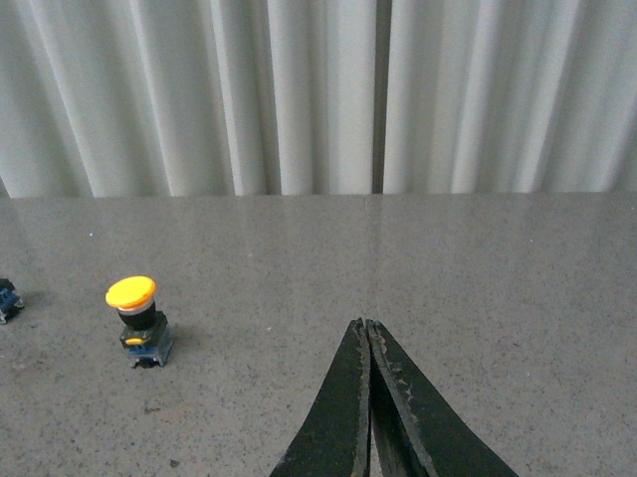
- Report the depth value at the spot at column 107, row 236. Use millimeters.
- That's 569 millimeters.
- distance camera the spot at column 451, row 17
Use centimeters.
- Around 56.4 centimeters.
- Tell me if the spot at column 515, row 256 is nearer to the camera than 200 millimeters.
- No
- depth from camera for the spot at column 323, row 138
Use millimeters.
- It's 672 millimeters away.
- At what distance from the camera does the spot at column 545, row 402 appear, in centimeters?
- Roughly 31.1 centimeters.
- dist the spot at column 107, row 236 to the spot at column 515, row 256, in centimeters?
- roughly 55.6 centimeters
